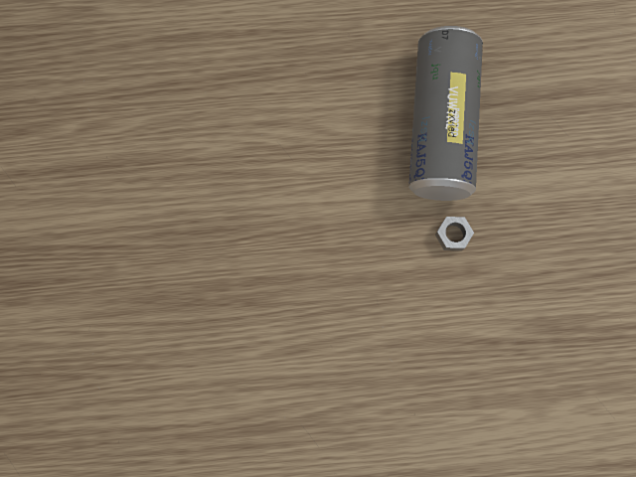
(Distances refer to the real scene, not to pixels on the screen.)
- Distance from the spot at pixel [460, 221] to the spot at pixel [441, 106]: 9.4 cm
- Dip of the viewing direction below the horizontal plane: 79°
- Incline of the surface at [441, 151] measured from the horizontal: 12°
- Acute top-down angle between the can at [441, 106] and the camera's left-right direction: 85°
